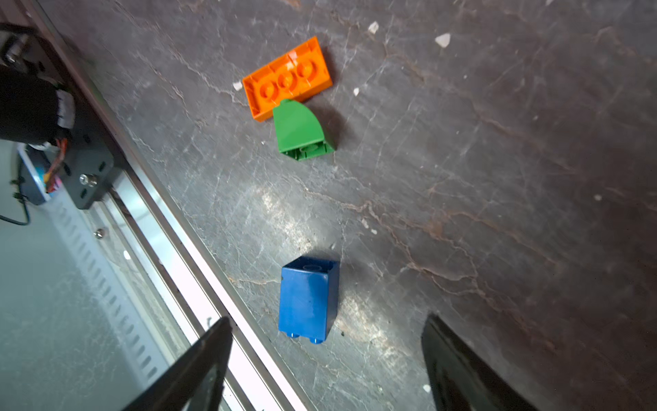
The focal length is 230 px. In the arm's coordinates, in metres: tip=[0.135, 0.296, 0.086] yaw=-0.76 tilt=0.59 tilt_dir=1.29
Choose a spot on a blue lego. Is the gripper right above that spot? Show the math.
Blue lego: pixel (311, 276)
Where the gripper would land: (352, 279)
Offset right in the picture ≈ -0.020 m
Offset up in the picture ≈ 0.008 m
Picture right, in the arm's axes = (cos(yaw), sin(yaw)) = (cos(-0.76), sin(-0.76)) = (0.725, -0.689)
Picture up, in the arm's axes = (-sin(yaw), cos(yaw)) = (0.689, 0.725)
Move = offset right × picture right + offset up × picture up = -0.020 × (0.725, -0.689) + 0.008 × (0.689, 0.725) = (-0.009, 0.020) m
New position = tip + move = (0.135, 0.296) + (-0.009, 0.020) = (0.126, 0.316) m
Distance to move = √((-0.009)² + 0.020²) = 0.022 m
Lined up (within 0.02 m)? 0.022 ≥ 0.02, so no
